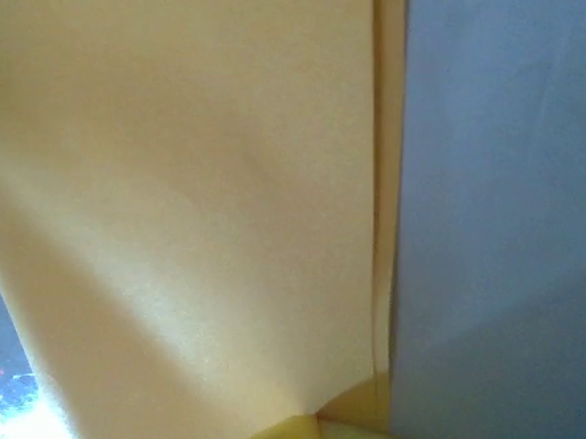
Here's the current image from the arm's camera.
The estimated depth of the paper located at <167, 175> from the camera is 0.080 m.
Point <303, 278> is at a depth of 0.073 m.
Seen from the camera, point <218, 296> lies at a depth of 0.086 m.
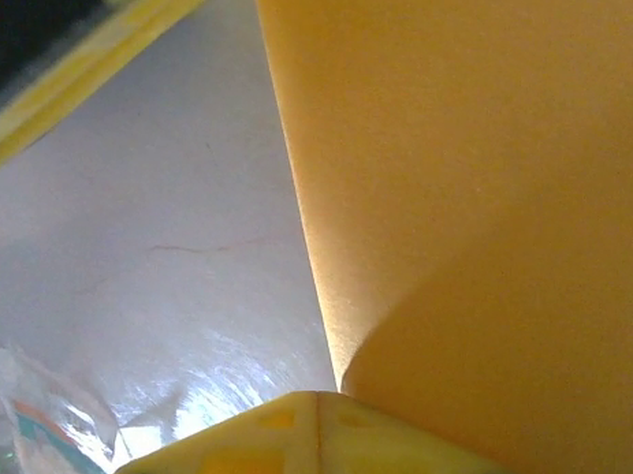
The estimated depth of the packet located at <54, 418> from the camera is 0.208 m.
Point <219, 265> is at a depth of 0.107 m.
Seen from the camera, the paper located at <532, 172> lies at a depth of 0.063 m.
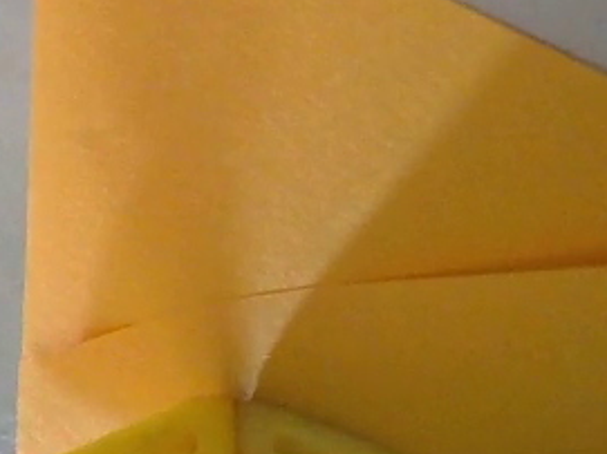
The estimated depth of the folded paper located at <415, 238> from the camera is 0.071 m.
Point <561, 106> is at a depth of 0.058 m.
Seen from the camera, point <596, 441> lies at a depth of 0.070 m.
